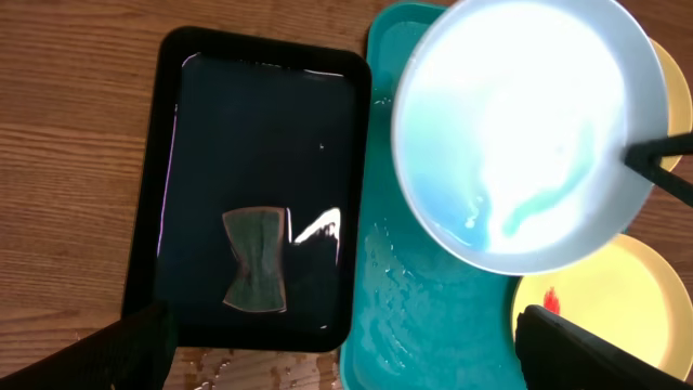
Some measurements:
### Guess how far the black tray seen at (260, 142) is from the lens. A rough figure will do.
About 34 cm

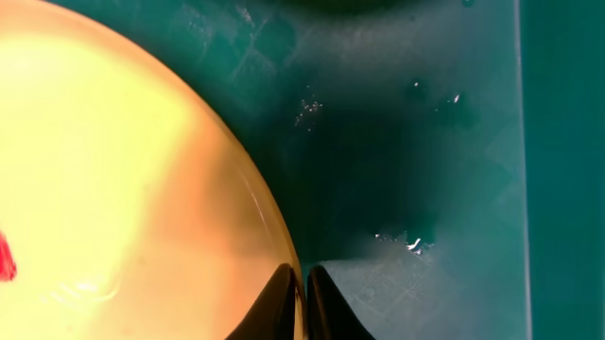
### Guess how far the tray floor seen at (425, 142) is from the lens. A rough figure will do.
About 9 cm

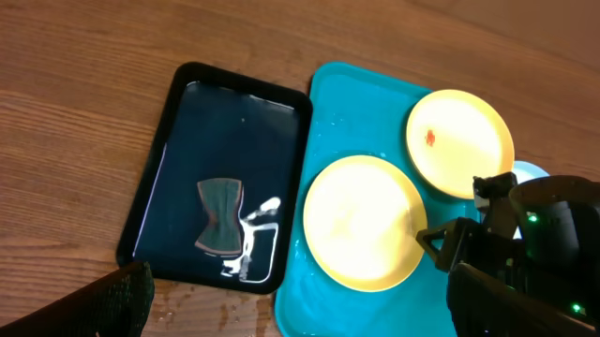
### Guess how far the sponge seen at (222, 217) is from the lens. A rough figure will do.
About 38 cm

